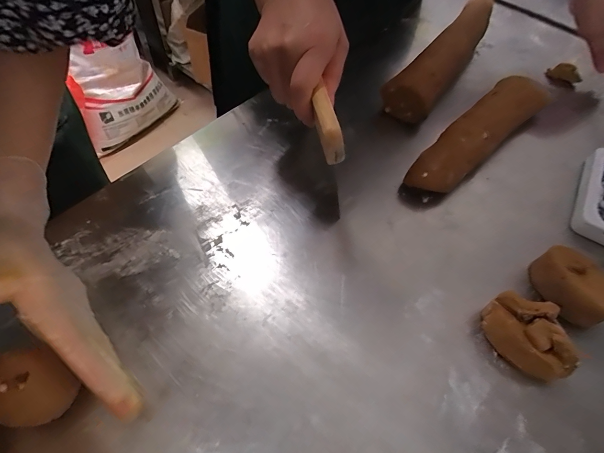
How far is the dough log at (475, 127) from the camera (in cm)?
40.2
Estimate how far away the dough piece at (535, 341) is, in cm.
27.6
